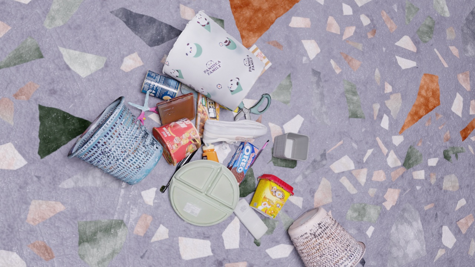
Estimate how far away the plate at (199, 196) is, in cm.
109.4
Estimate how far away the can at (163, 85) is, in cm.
109.6
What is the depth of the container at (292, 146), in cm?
120.7
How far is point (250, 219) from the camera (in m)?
1.175
